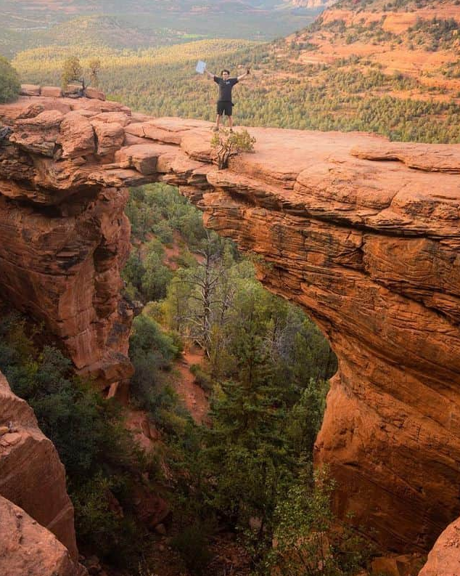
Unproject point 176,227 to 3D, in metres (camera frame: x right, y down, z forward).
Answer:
(-5.37, -5.94, 46.82)

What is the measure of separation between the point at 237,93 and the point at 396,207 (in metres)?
49.4

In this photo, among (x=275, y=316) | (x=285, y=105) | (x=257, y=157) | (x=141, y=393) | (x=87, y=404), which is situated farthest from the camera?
(x=285, y=105)

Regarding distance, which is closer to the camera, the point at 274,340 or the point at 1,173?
the point at 1,173

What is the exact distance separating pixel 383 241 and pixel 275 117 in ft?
123

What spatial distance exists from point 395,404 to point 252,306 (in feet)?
55.8

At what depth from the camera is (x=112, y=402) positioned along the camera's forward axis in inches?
757

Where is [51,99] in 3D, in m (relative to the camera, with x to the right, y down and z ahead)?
(-7.40, -7.77, 19.28)

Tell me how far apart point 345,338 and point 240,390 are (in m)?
5.01

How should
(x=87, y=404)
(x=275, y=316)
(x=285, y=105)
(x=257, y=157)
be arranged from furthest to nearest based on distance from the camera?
(x=285, y=105) > (x=275, y=316) > (x=87, y=404) > (x=257, y=157)

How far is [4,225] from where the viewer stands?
59.0 ft

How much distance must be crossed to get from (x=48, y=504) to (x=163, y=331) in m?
22.7

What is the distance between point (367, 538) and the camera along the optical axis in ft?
40.6

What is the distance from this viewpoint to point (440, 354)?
33.2ft

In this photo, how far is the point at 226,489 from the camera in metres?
14.4

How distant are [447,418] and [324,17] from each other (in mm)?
78427

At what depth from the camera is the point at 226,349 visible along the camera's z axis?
86.1ft

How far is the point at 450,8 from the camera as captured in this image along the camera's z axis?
57.6 m

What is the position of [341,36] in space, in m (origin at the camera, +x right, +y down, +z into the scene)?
(14.54, -33.15, 64.02)

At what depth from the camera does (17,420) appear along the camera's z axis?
7.91 meters

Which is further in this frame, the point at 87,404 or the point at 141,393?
the point at 141,393

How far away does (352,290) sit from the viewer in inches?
437

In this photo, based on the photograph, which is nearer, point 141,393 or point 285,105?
point 141,393
